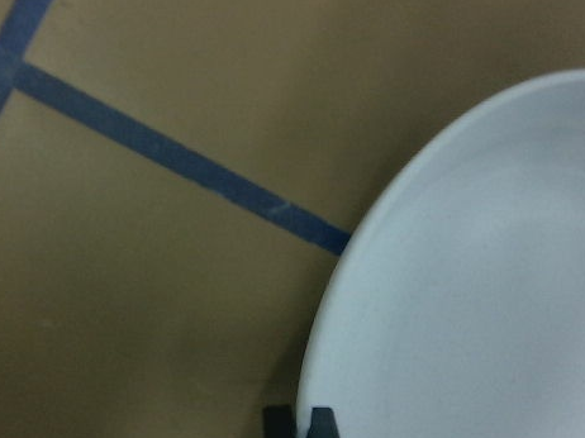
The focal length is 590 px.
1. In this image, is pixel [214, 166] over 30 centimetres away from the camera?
No.
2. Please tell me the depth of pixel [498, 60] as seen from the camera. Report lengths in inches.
Looks like 8.1 inches.
